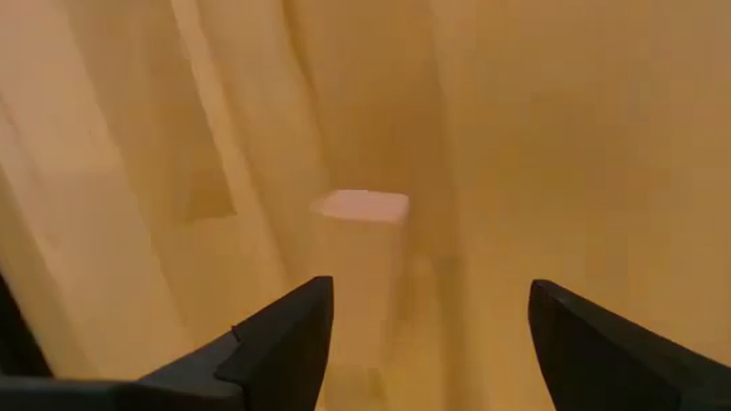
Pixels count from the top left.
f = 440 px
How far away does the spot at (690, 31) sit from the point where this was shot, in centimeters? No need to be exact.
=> 14 cm.
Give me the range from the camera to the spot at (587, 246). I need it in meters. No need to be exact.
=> 0.16 m.
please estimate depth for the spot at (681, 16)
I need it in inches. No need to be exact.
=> 5 in.
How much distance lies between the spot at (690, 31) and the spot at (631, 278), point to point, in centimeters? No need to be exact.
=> 9 cm.
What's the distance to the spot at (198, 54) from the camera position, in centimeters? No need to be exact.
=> 19 cm.
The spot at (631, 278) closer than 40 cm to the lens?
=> Yes.
